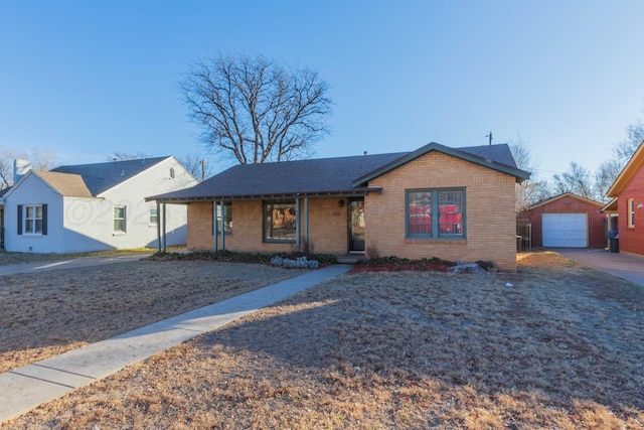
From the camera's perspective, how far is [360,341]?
15.1 feet

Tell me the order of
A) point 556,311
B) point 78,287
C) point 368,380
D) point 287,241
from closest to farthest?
point 368,380 → point 556,311 → point 78,287 → point 287,241

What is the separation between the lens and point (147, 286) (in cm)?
888

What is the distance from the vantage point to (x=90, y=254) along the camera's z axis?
1789 centimetres

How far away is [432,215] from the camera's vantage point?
1199 cm

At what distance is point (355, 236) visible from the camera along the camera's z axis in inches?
590

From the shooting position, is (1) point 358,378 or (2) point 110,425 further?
(1) point 358,378

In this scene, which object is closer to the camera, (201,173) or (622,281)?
(622,281)

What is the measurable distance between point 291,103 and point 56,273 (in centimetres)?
2512

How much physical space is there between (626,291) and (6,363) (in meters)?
10.9

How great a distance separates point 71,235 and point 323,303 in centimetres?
1693

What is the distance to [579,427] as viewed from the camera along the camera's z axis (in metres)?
2.73

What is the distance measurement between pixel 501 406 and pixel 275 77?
33071 mm

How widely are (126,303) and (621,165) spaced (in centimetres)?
4283

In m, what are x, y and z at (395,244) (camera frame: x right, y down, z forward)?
(2.47, 0.97, 12.27)

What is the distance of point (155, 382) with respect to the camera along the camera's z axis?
3.53m

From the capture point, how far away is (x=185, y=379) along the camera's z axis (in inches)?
141

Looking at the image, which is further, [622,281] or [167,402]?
[622,281]

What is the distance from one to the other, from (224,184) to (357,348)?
13.8 m

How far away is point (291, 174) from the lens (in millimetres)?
16750

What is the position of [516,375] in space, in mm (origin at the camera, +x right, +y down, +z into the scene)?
(1931, 1587, 3646)

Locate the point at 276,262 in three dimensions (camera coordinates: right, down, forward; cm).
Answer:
(-158, 163, 1271)

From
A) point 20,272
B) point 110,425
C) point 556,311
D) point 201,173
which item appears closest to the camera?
point 110,425
